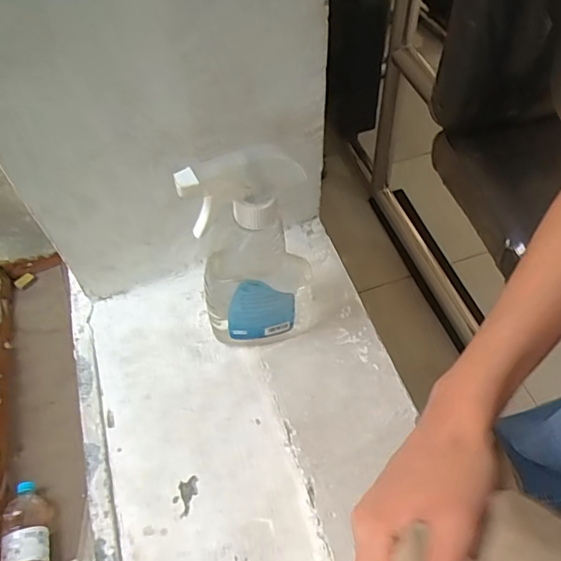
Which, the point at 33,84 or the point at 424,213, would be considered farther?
the point at 424,213

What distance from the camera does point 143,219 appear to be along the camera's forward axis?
1.551ft

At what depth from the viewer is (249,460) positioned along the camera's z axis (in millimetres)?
428

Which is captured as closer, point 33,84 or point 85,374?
point 33,84

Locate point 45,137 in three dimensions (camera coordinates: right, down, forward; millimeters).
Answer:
(-174, -106, 368)

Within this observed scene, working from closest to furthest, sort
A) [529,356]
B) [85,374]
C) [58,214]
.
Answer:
[529,356] < [58,214] < [85,374]

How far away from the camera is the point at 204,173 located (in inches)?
12.25

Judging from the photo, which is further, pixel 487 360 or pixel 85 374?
pixel 85 374

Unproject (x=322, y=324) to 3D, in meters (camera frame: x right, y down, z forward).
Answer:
(0.043, 0.045, 0.503)

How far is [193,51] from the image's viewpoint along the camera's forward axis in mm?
368

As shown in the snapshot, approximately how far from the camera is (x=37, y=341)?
1.328 m

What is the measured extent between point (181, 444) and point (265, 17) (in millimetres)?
355

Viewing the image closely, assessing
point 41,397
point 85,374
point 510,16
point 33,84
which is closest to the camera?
point 33,84

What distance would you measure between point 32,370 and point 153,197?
3.233ft

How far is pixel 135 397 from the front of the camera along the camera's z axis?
469 millimetres

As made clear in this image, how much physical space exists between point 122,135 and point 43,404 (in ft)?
3.373

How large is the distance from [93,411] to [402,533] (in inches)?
12.76

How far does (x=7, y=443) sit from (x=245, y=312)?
98.4 centimetres

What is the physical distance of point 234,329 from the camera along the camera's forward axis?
0.456m

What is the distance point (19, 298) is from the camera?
1426 mm

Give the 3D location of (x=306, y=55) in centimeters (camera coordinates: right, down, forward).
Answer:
(2.1, -18.5, 40.9)

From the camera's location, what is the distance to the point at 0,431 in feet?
3.795

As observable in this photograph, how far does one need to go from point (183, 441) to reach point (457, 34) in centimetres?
61.1
